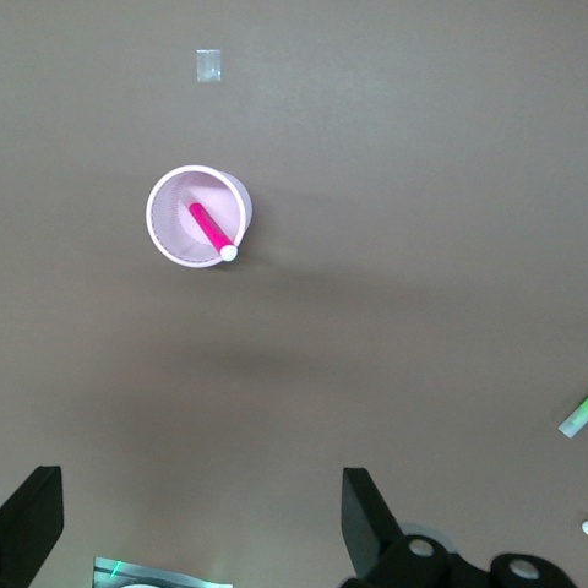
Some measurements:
Question: How much should the claw move across and up or down to aim at the pink marker at (223, 245)? No need to be exact. Write numbers in words.
Answer: one millimetre to the right; eighty-seven millimetres up

Question: Along the gripper's axis, how far is the pink marker at (223, 245) ahead of the jaws? No need to be exact. Write numbers in words.
Answer: two hundred sixty-one millimetres

